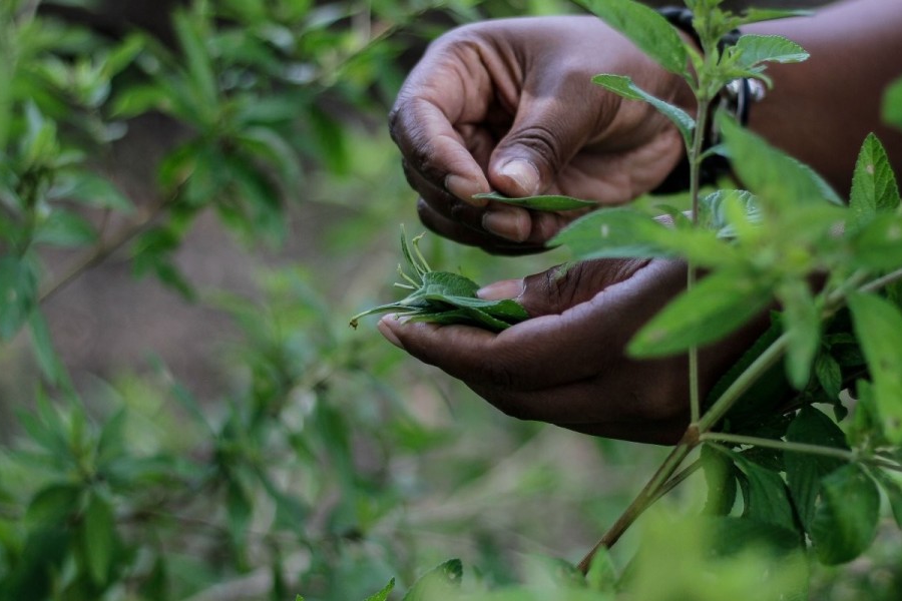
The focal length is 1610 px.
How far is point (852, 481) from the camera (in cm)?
58.5
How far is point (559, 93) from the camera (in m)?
0.851
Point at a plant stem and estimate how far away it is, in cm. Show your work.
Pixel: (697, 220)
Opposite edges: (692, 422), (702, 88)
Apparent size = √((702 - 692)² + (422 - 88)²) = 334 px
Real size ≈ 12.9 cm
Depth = focal length × real size / apparent size = 1610 × 12.9 / 334 = 62.2 cm
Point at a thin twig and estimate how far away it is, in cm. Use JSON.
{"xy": [854, 458], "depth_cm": 58.7}
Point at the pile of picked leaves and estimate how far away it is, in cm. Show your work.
Pixel: (443, 295)
Opposite edges: (396, 282), (528, 318)
Apparent size = √((528 - 396)² + (318 - 282)²) = 137 px
Real size ≈ 5.9 cm
Depth = focal length × real size / apparent size = 1610 × 5.9 / 137 = 69.3 cm
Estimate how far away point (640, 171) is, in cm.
99.1
